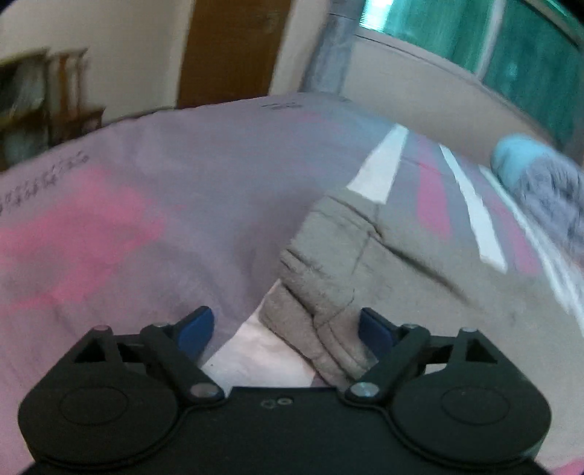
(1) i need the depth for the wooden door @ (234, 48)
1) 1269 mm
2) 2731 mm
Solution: 1) 1269 mm
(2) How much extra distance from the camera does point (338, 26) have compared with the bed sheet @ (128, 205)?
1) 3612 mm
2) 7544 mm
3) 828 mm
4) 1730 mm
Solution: 3) 828 mm
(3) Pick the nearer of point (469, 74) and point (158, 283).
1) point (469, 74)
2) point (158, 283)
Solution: 2) point (158, 283)
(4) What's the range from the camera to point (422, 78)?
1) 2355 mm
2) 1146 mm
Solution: 2) 1146 mm
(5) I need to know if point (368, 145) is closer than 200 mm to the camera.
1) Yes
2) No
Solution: 2) No
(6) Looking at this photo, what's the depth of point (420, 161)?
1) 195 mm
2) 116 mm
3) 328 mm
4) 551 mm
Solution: 4) 551 mm
